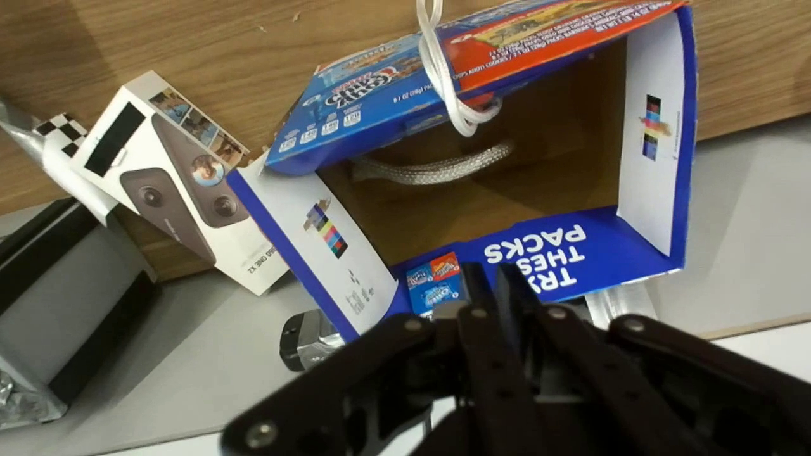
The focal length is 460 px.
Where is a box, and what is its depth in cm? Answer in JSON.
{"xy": [570, 211], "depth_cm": 36.6}
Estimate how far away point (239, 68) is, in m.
0.46
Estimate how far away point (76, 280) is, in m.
0.47
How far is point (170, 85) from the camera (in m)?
0.47
